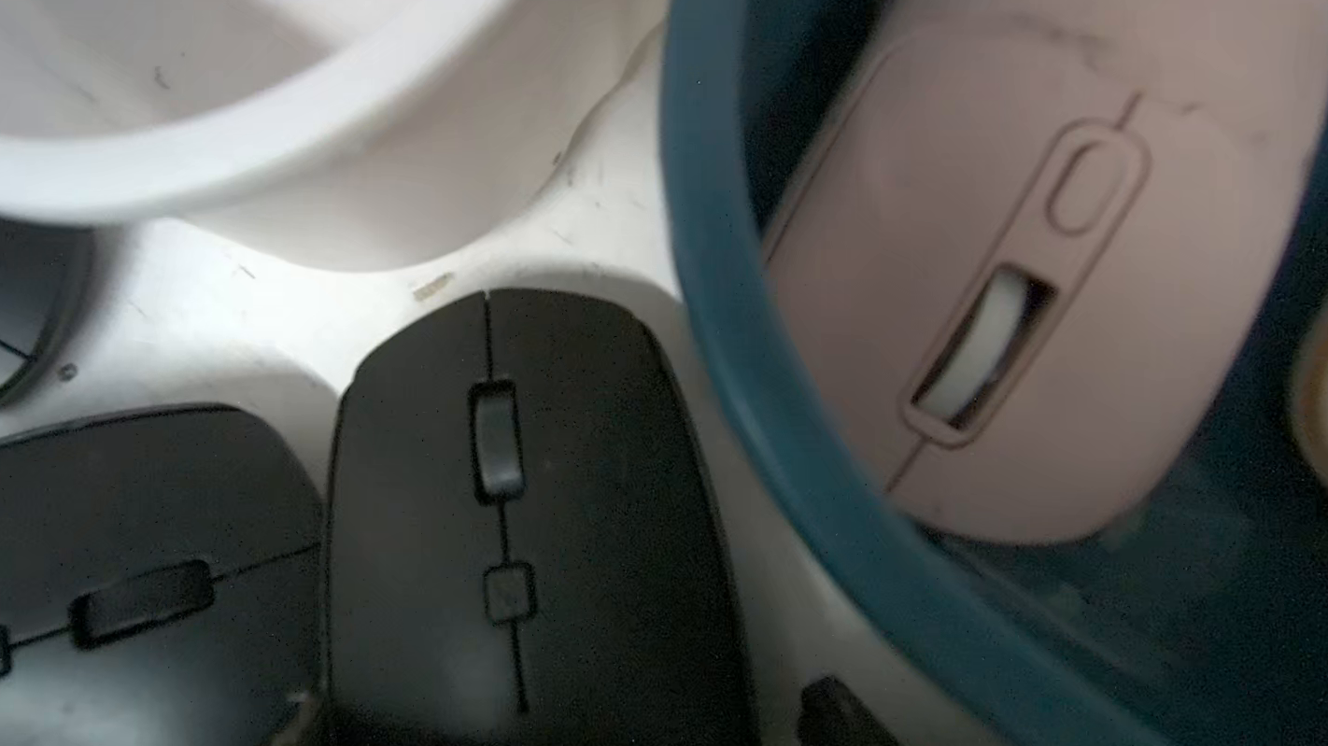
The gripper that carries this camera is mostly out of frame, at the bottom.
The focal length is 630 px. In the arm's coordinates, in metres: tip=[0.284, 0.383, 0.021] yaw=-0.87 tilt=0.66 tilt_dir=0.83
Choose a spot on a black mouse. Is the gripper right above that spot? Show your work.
Black mouse: at (529, 576)
Where the gripper would land: (579, 712)
Gap right in the picture ≈ -0.005 m
Gap up in the picture ≈ 0.021 m
Picture right, in the arm's axes = (cos(yaw), sin(yaw)) = (cos(-0.87), sin(-0.87)) = (0.645, -0.764)
Picture up, in the arm's axes = (-sin(yaw), cos(yaw)) = (0.764, 0.645)
Move = gap right × picture right + gap up × picture up = -0.005 × (0.645, -0.764) + 0.021 × (0.764, 0.645) = (0.013, 0.017) m
New position = tip + move = (0.284, 0.383) + (0.013, 0.017) = (0.297, 0.400) m
Length of the move = √(0.013² + 0.017²) = 0.021 m
Lined up (within 0.02 m)? 0.021 ≥ 0.02, so no
